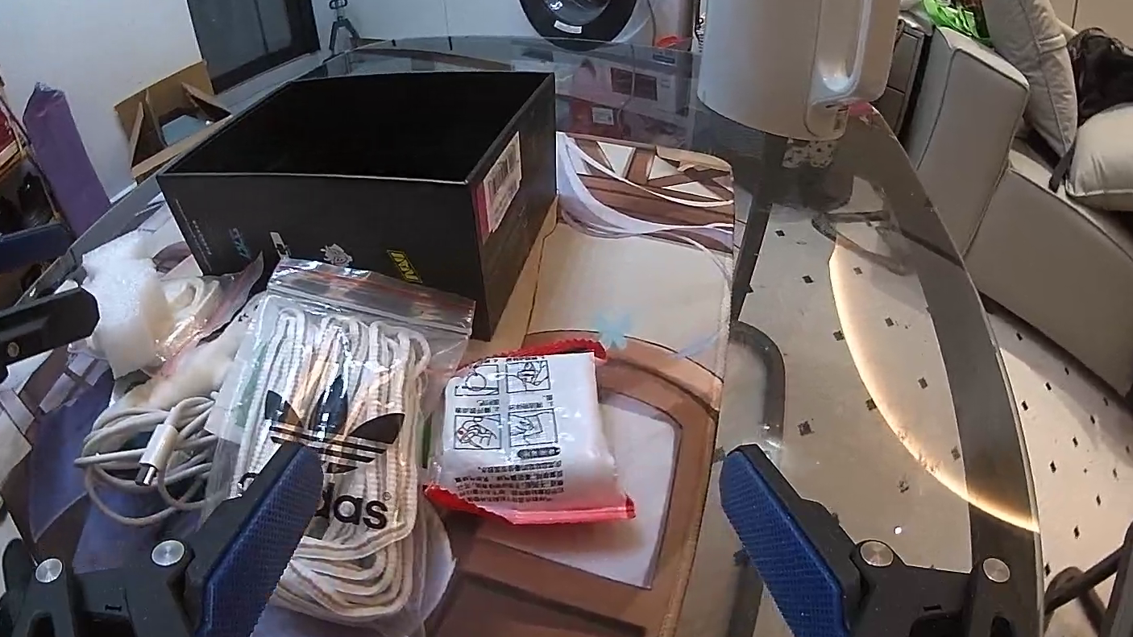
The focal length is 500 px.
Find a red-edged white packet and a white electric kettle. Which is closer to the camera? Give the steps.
Red-edged white packet: at (530, 440), depth ~ 14.3 cm
White electric kettle: at (796, 6), depth ~ 27.2 cm
Depths: 14.3 < 27.2
Closer: red-edged white packet
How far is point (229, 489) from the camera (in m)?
0.127
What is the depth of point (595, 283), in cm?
22.5
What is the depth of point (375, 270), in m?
0.194
